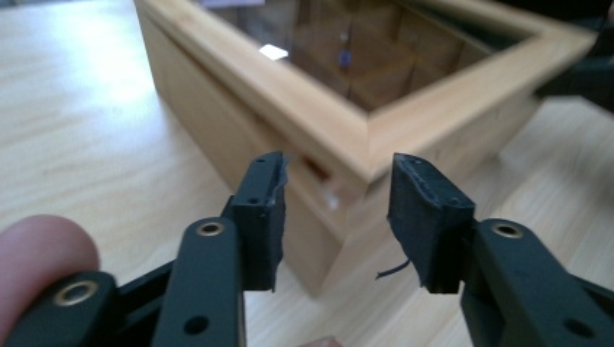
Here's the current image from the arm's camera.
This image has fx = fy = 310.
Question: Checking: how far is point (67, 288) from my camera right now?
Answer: 5.6 centimeters

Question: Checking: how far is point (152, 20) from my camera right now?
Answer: 20.8 centimeters

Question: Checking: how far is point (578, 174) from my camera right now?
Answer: 29.5 centimeters

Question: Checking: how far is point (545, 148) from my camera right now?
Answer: 31.5 centimeters

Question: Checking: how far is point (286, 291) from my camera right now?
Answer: 18.4 centimeters

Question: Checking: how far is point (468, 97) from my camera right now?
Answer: 15.4 centimeters

